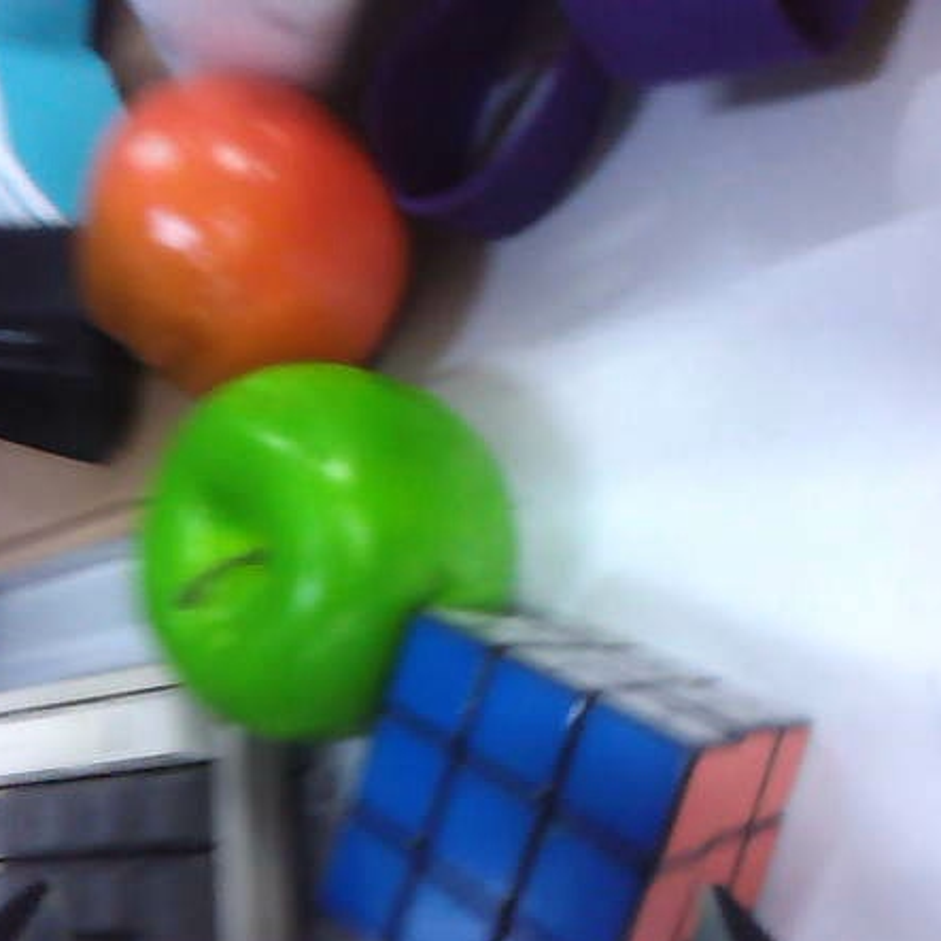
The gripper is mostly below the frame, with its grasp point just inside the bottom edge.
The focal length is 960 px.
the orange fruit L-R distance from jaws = Left: 40 millimeters
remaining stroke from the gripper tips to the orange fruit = 143 millimeters
